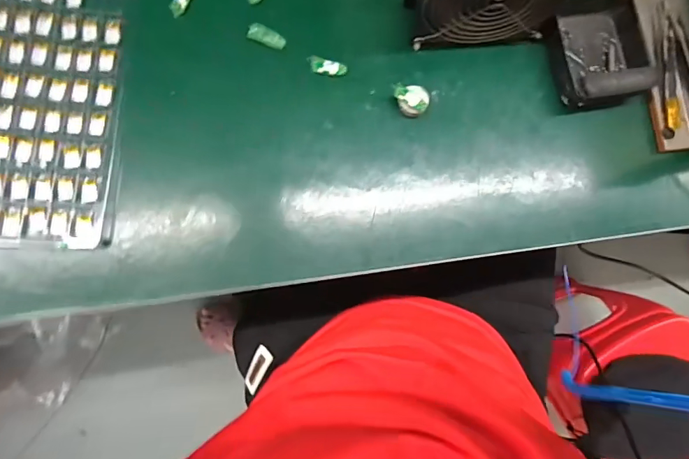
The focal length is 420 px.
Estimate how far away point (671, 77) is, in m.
0.381
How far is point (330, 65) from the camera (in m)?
0.350
